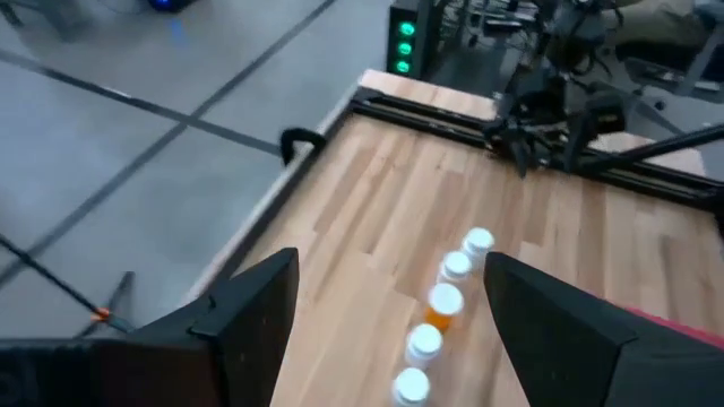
Where is the white bottle at column 423, row 348 vertically relative to where my hand is pointing, in the wrist camera image, in cm?
=> 25.4 down
Does the white bottle at column 423, row 348 appear on the right-hand side relative to the gripper?
=> Yes
how far in front of the tool tip is the white bottle at column 423, row 348, along the approach
(in cm)
=> 25.7
